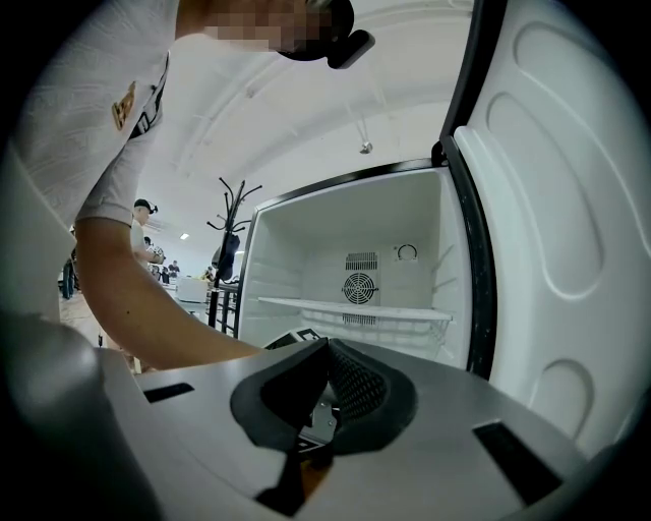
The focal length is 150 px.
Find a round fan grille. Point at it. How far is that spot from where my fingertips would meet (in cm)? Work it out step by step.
Where the fingertips would meet: at (316, 333), depth: about 10.7 cm
Round fan grille: at (360, 288), depth: about 40.6 cm
Ahead = object depth - fingertip depth = 40.6 - 10.7 = 29.9 cm
Right of the fingertips: about 9.9 cm
Down from the fingertips: about 2.0 cm
Distance = sqrt(ahead^2 + right^2 + down^2) = sqrt(29.9^2 + 9.9^2 + 2.0^2) = 31.6 cm
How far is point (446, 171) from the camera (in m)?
0.177
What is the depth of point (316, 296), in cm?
46.4
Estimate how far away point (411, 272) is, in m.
0.351
